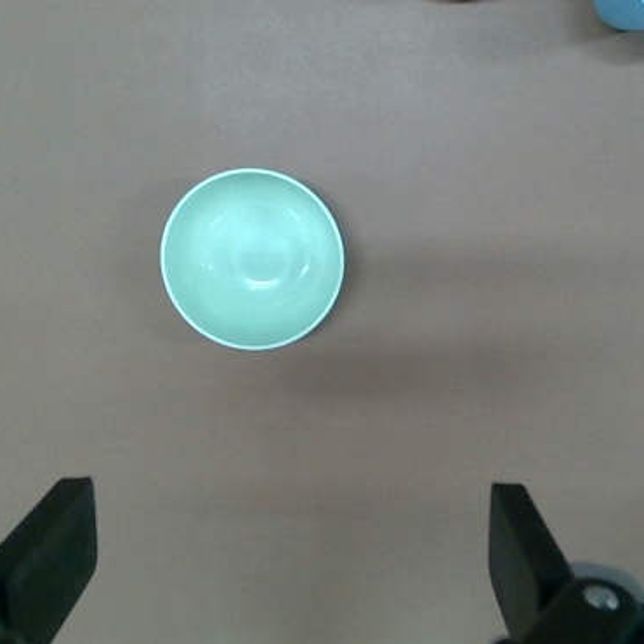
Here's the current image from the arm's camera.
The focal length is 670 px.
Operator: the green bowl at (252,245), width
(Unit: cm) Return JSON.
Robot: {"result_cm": 13.6}
